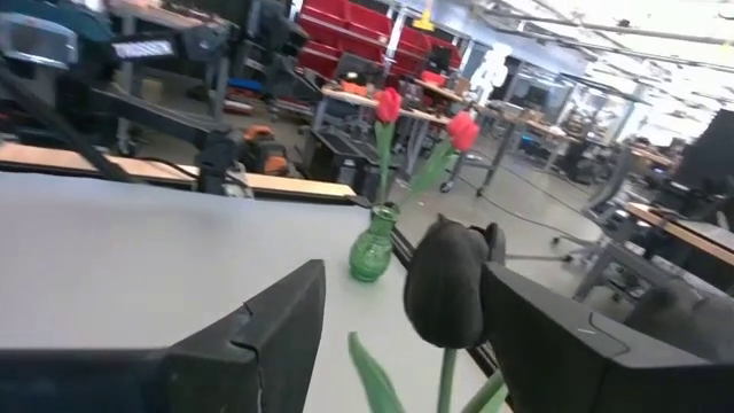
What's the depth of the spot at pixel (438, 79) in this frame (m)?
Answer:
Approximately 4.088 meters.
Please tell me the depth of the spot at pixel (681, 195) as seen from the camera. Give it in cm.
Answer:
Approximately 231.4 centimeters.
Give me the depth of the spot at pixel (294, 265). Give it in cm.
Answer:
Approximately 64.7 centimeters.
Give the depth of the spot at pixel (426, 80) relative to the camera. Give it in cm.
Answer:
Approximately 408.8 centimeters.
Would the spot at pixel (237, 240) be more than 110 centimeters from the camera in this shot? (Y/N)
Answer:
N.
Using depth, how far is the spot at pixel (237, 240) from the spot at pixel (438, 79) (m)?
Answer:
Approximately 3.868 meters.
